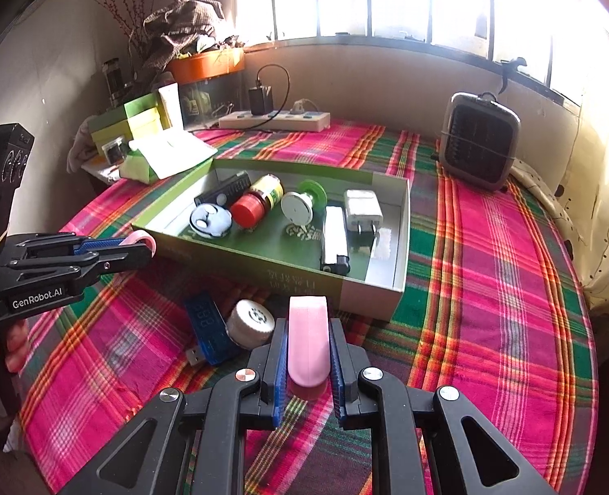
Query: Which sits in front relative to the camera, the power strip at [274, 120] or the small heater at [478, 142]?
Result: Of the power strip at [274, 120] and the small heater at [478, 142], the one in front from the camera's view is the small heater.
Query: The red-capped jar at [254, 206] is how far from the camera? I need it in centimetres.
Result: The camera is separated from the red-capped jar at [254, 206] by 22.3 centimetres.
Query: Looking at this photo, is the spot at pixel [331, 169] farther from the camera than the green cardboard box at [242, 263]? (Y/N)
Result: Y.
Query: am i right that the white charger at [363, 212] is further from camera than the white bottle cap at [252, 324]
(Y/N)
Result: Y.
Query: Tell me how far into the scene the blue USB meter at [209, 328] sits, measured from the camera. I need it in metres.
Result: The depth of the blue USB meter at [209, 328] is 0.151 metres.
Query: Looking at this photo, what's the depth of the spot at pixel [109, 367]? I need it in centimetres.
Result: The spot at pixel [109, 367] has a depth from the camera of 13.4 centimetres.
